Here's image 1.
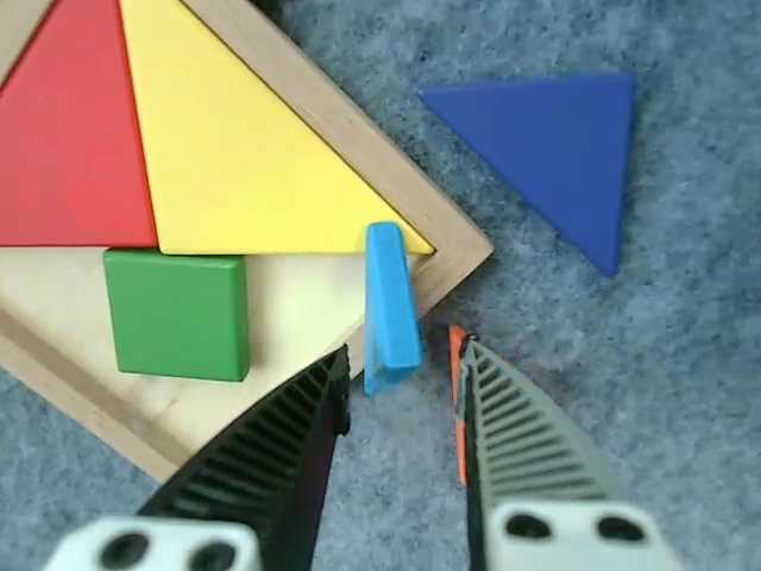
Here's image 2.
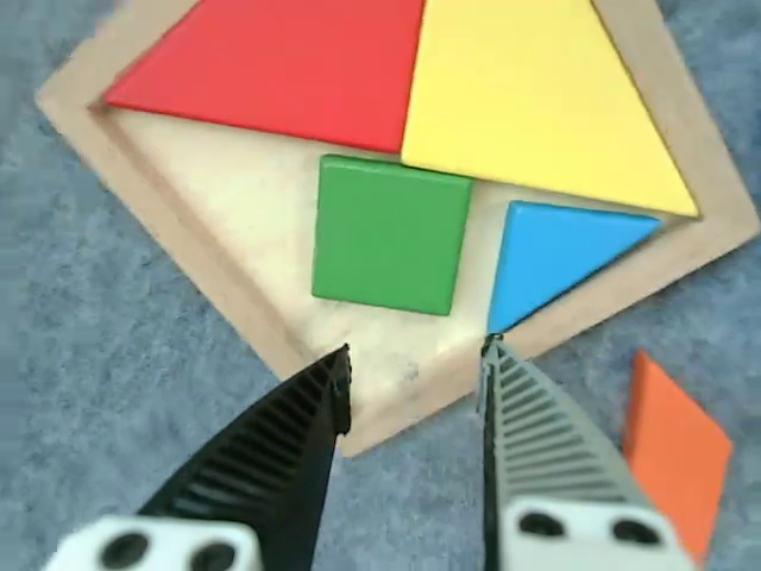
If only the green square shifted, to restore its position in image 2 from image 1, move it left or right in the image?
right
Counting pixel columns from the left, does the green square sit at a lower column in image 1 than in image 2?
yes
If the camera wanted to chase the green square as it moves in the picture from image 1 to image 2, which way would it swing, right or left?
right
